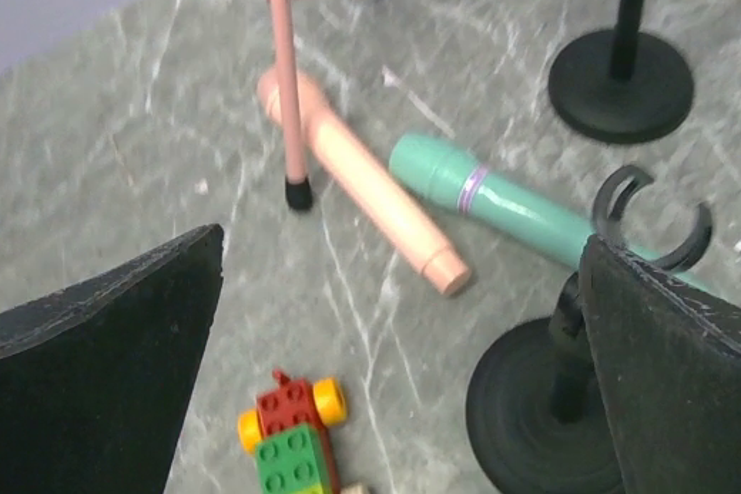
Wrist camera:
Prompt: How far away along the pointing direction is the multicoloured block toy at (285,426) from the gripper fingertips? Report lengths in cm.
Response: Roughly 3 cm ahead of the tips.

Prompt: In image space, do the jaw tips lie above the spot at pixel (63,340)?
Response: Yes.

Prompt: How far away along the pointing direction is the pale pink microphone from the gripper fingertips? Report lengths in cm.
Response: Roughly 19 cm ahead of the tips.

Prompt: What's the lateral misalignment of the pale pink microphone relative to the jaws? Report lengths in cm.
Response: About 4 cm left.

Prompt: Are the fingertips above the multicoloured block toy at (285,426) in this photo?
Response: Yes.

